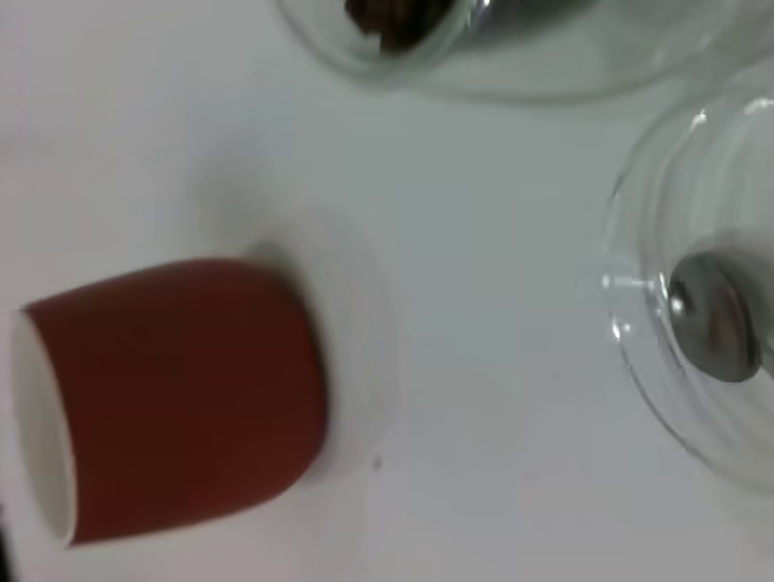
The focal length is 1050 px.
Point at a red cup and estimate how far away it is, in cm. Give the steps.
Location: (169, 388)
Endpoints: (19, 434), (320, 359)
Apparent size = √((320 - 19)² + (434 - 359)²) = 310 px
True size ≈ 10.5 cm
Distance from the camera = focal length · true size / apparent size = 1050 · 10.5 / 310 = 35.6 cm
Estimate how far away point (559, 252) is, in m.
0.260
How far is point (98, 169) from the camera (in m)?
0.543
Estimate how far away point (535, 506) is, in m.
0.281
